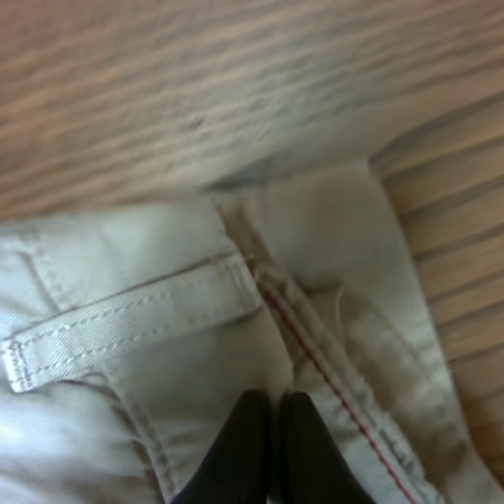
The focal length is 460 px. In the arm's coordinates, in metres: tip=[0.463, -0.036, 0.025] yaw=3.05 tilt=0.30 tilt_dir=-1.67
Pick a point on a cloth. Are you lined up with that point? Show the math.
Cloth: pixel (55, 343)
Where the gripper would land: (272, 373)
Error right in the image ≈ -0.058 m
Error up in the image ≈ 0.007 m
Image right, in the arm's axes = (cos(yaw), sin(yaw)) = (cos(3.05), sin(3.05)) = (-0.996, 0.091)
Image up, in the arm's axes = (-sin(yaw), cos(yaw)) = (-0.091, -0.996)
Move = error right · image right + error up · image up = -0.058 · (-0.996, 0.091) + 0.007 · (-0.091, -0.996) = (0.057, -0.012) m
Target = tip + move = (0.463, -0.036) + (0.057, -0.012) = (0.520, -0.048) m
Distance to move = √(0.057² + (-0.012)²) = 0.058 m
Lined up (within 0.02 m)? 0.058 ≥ 0.02, so no
